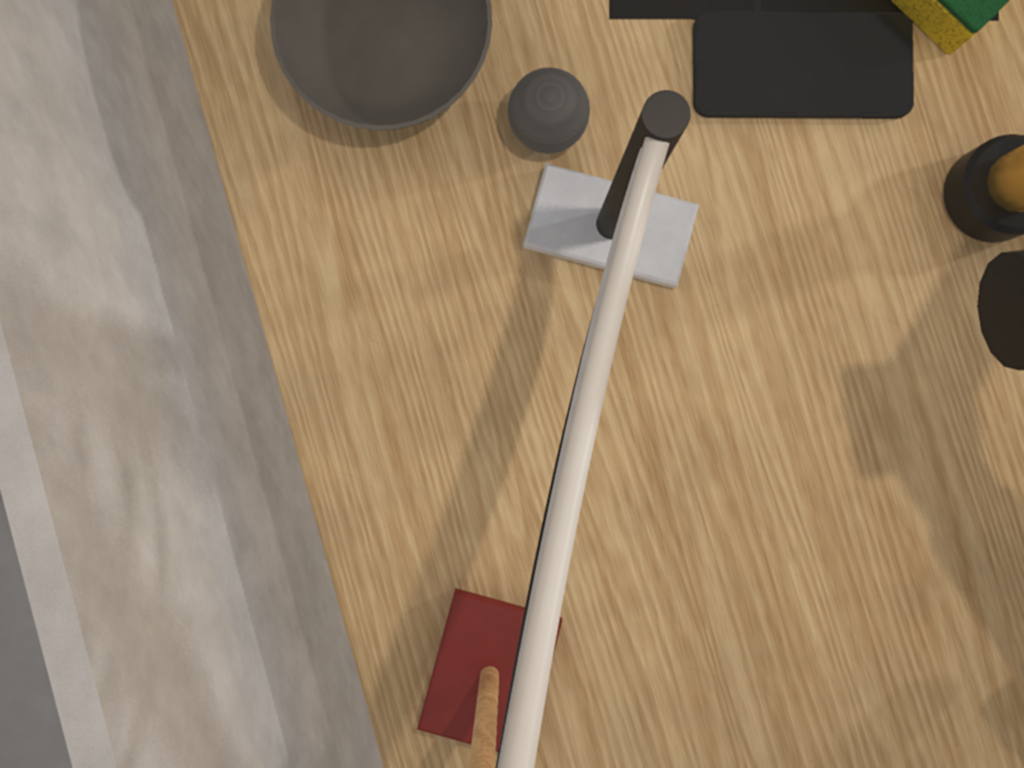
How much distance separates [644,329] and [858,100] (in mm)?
223

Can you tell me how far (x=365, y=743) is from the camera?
2.755ft

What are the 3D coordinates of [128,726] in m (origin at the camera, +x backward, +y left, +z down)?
(-0.425, 0.188, 0.168)

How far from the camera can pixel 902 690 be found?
60.7cm

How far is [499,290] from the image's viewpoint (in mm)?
620

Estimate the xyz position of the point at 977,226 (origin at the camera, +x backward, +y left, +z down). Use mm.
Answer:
(-600, -322, -109)

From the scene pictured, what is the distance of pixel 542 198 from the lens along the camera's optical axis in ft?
1.996

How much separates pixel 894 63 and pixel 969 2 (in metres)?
0.057

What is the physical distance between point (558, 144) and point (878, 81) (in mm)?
238

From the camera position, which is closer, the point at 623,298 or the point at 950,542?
the point at 623,298

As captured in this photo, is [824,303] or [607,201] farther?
[824,303]

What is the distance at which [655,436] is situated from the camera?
2.020ft

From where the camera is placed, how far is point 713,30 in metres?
0.620

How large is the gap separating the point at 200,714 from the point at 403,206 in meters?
0.357

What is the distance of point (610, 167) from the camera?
62.5 centimetres

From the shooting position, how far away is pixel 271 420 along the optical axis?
83.6 cm

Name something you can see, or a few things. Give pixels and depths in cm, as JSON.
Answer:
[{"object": "ball", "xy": [548, 110], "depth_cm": 57.1}, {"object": "bowl", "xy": [381, 56], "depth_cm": 62.4}]
